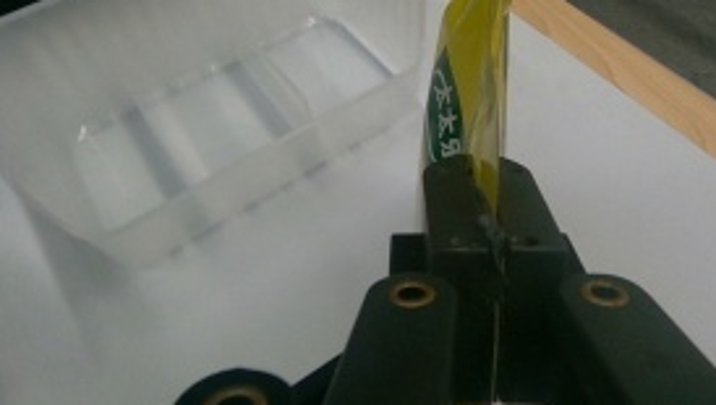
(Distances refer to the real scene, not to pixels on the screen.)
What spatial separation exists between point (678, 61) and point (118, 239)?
1294mm

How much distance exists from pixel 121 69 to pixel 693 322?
1.248ft

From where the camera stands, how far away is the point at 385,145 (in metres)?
0.37

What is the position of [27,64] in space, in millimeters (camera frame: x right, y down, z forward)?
(-195, -83, 356)

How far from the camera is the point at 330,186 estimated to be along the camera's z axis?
360mm

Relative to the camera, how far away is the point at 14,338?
33.1 centimetres

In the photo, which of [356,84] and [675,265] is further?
[356,84]

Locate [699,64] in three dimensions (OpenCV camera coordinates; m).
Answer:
(0.780, -0.316, 1.204)

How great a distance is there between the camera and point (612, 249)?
12.27 inches

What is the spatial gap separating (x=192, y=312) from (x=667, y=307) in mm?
257

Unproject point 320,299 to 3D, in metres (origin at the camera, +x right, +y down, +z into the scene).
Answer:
(-0.020, 0.053, 0.320)

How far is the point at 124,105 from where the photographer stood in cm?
40.8

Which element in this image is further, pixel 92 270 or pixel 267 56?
pixel 267 56

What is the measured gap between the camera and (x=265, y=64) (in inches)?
16.72

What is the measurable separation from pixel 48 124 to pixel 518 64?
12.36 inches

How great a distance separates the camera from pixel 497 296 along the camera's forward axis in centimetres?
8.0

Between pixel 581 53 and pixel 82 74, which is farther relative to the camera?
pixel 581 53

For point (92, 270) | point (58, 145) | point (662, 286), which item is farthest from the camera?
point (58, 145)

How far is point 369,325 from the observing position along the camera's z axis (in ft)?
0.22

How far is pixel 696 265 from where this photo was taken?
300mm

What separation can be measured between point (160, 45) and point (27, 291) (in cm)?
17.2

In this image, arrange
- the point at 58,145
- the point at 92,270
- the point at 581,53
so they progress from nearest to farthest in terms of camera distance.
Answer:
1. the point at 92,270
2. the point at 58,145
3. the point at 581,53

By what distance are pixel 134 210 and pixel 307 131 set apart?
0.12m
